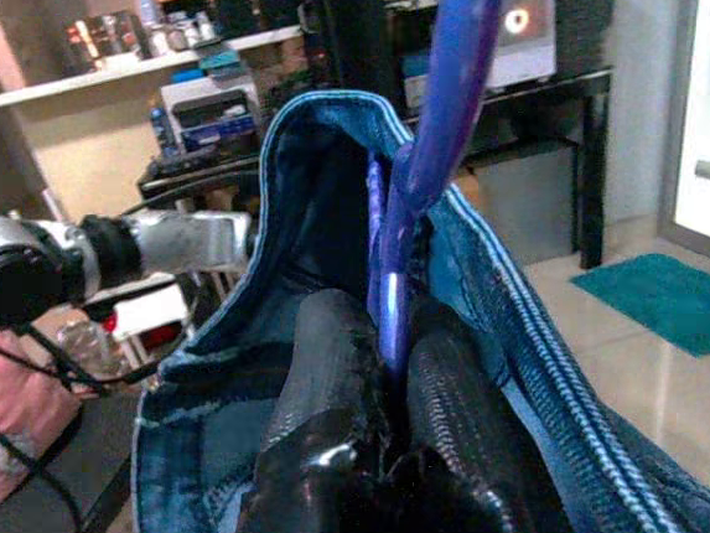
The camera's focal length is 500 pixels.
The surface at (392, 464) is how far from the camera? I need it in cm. 6.1 cm
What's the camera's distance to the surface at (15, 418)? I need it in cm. 83.8 cm
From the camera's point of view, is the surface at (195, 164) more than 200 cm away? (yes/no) No
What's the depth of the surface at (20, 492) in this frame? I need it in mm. 838 mm
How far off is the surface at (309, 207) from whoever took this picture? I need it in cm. 14.7 cm
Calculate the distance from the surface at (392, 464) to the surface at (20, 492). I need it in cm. 104.0 cm
